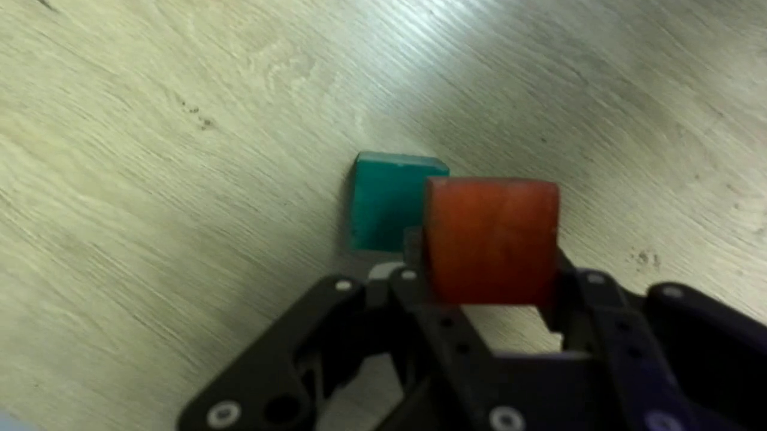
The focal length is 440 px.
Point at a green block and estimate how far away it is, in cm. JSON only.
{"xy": [390, 174], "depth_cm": 22.3}
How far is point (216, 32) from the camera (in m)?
0.27
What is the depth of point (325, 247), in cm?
29.1
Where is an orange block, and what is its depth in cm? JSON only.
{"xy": [491, 216], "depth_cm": 13.5}
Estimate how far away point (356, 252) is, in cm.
29.1
